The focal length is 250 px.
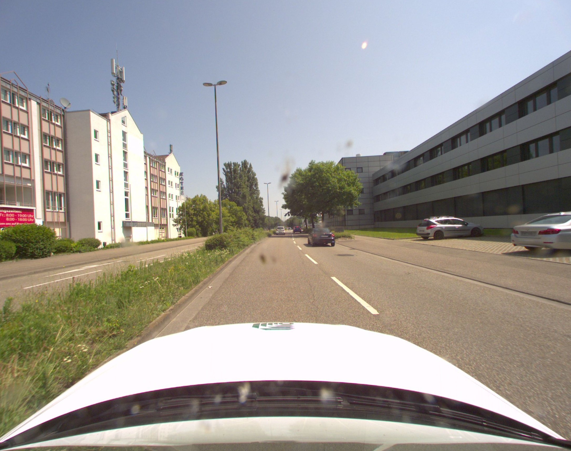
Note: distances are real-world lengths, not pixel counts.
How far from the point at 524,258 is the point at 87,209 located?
123 ft

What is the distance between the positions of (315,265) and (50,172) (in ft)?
109

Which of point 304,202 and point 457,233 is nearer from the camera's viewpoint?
point 457,233

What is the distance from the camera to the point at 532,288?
5.96 m

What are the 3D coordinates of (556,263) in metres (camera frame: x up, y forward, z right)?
(-1.16, 8.33, 8.24)

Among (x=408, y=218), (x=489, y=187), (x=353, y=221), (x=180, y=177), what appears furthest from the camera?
(x=180, y=177)

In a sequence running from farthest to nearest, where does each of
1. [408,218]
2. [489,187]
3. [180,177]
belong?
[180,177], [408,218], [489,187]

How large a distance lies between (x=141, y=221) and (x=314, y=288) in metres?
40.0

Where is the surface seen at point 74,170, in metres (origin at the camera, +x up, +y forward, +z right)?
(6.50, 28.91, -25.40)

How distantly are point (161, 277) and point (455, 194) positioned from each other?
3111cm

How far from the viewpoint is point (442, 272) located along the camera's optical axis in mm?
8224

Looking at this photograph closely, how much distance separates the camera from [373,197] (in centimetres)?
5501

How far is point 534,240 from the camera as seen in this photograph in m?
9.80

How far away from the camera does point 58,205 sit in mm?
28295

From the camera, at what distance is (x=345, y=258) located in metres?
11.8

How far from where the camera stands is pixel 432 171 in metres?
32.5

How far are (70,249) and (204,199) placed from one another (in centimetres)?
3267

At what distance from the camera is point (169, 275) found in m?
6.34

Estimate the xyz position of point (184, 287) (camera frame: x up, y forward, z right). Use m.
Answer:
(-1.40, 5.63, -2.31)

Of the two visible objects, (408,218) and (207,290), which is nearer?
(207,290)

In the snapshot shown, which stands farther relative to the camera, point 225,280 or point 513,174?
point 513,174

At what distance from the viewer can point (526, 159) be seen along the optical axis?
68.2ft

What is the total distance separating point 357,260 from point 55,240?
21.4m
